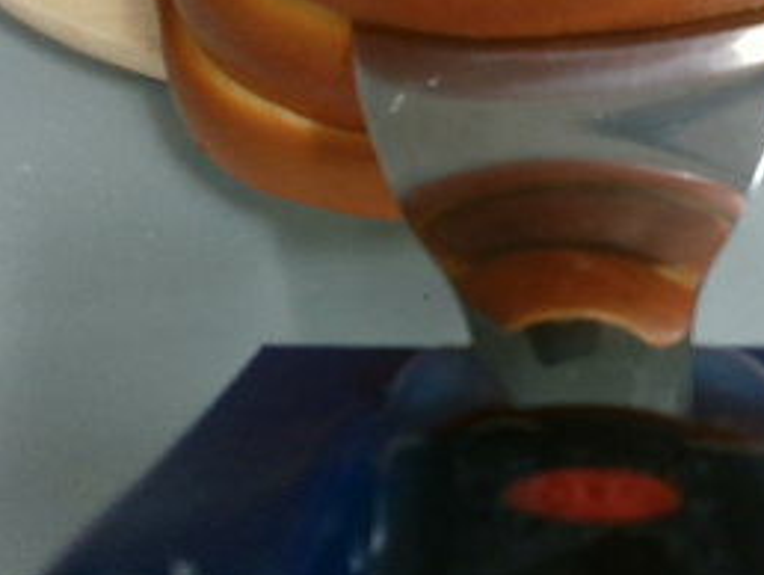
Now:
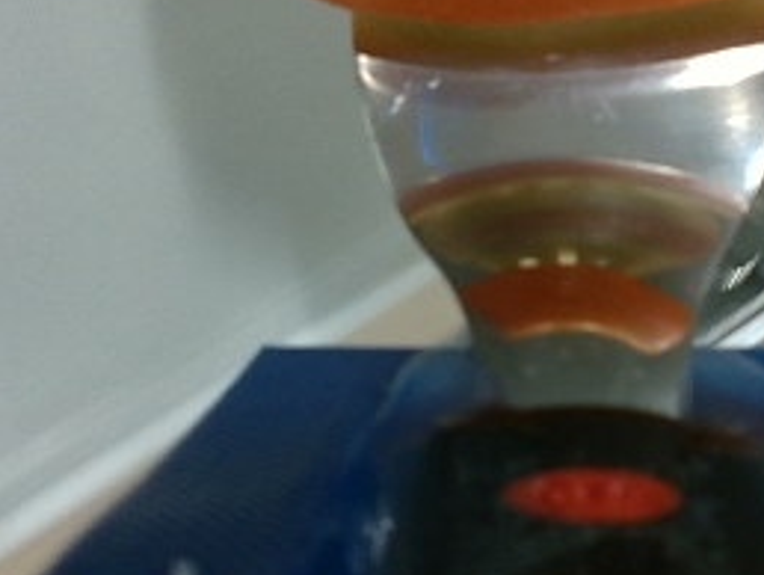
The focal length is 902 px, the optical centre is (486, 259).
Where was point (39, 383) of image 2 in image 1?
out of view
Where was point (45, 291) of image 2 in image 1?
out of view
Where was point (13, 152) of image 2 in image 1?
out of view
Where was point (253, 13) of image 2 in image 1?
[170, 346]
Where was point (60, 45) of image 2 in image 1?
out of view
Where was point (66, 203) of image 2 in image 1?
out of view
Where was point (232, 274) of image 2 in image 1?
out of view
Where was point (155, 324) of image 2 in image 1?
out of view
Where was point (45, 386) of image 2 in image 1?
out of view
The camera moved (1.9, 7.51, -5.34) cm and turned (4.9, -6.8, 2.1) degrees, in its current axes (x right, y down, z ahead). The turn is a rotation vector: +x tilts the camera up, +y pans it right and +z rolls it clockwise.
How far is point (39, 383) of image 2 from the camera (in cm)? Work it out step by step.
Same point in image 1: out of view, so can't triangulate
Estimated depth ≈ 16.2 cm
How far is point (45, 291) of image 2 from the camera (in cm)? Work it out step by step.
Same point in image 1: out of view, so can't triangulate
Estimated depth ≈ 16.7 cm
